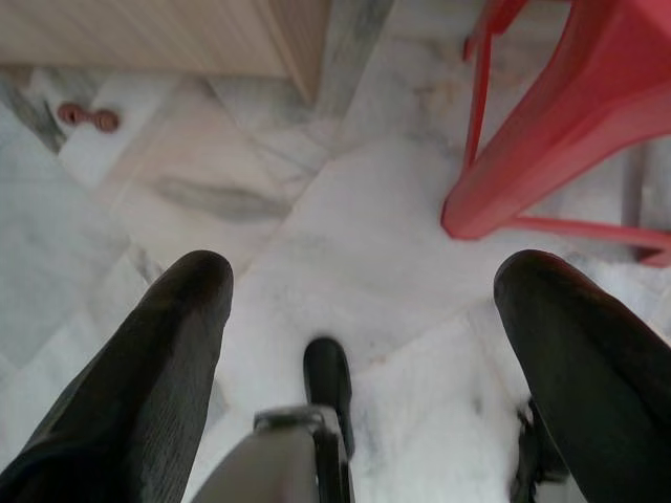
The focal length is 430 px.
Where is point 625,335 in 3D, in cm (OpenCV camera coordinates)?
(4.5, 1.4, 6.8)

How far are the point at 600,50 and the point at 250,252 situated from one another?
1.830 feet

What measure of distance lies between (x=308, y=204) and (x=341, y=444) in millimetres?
427

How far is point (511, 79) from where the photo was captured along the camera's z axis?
2.205 feet

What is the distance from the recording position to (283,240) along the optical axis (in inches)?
27.37

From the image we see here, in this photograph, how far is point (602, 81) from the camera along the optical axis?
0.814ft

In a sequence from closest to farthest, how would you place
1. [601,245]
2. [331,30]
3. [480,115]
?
[480,115] < [601,245] < [331,30]

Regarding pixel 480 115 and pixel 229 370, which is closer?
pixel 480 115

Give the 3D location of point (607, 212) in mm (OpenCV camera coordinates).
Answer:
(402, -56, 638)

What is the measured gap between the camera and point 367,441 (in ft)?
2.11

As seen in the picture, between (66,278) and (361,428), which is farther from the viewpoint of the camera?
(66,278)

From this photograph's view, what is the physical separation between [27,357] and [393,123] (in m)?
0.74

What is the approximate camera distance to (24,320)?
74.4 cm

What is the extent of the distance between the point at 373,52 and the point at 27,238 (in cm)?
69.2

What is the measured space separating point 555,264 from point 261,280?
0.63 meters

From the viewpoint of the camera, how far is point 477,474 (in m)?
0.62

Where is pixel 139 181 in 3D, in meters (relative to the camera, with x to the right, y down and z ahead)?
(-0.347, -0.119, 0.742)

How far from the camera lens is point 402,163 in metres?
0.69

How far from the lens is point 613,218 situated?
637 millimetres

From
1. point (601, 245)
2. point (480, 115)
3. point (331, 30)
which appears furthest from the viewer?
point (331, 30)

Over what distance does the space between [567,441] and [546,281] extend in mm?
30

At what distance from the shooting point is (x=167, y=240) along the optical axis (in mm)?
723
